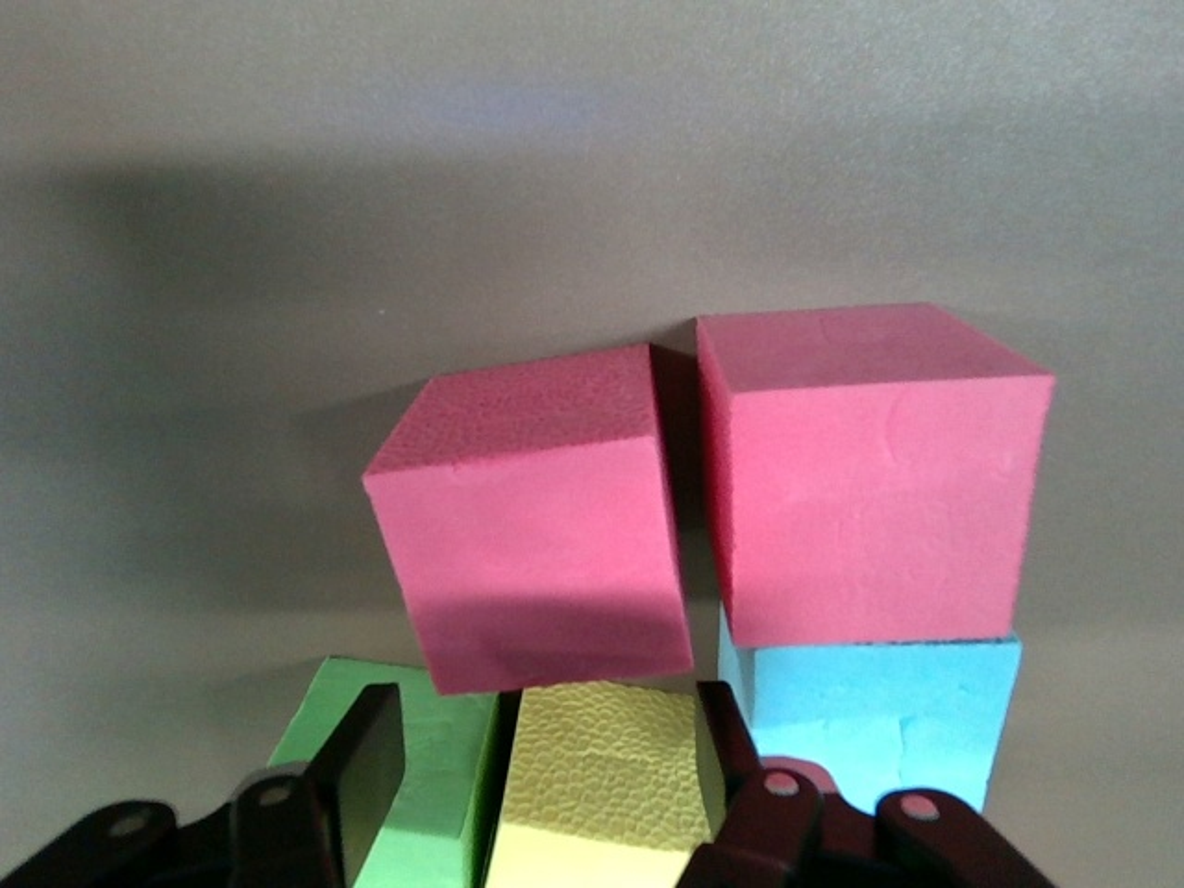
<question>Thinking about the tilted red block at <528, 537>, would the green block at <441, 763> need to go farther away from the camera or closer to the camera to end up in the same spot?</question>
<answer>closer</answer>
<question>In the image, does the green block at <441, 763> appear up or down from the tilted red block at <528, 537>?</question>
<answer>down</answer>
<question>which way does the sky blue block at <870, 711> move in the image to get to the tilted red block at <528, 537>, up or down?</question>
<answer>up</answer>
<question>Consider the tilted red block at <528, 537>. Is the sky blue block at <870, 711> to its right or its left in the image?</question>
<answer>right</answer>
